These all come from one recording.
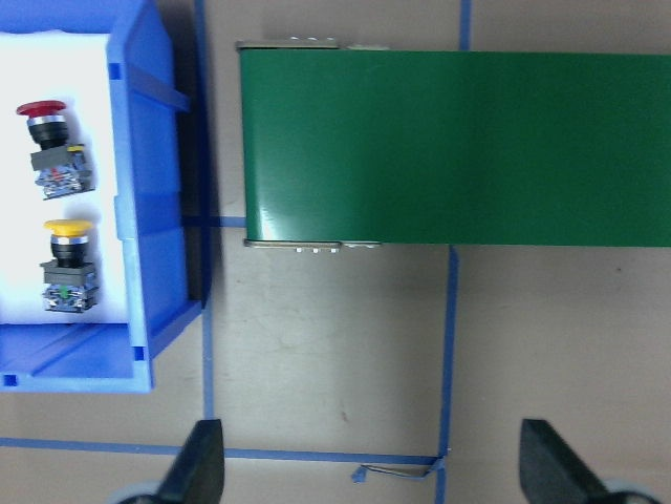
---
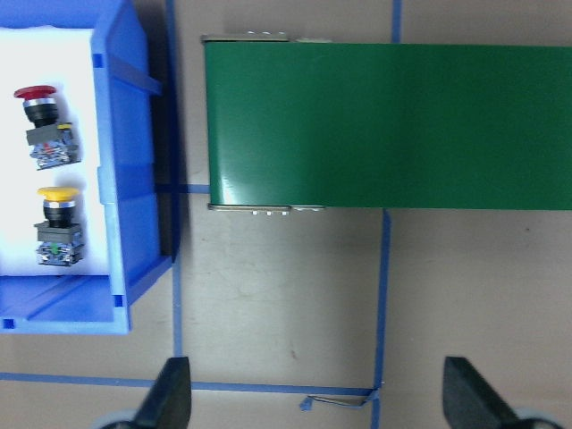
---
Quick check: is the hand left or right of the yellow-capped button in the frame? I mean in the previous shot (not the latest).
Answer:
right
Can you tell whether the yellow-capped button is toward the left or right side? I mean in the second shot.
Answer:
left
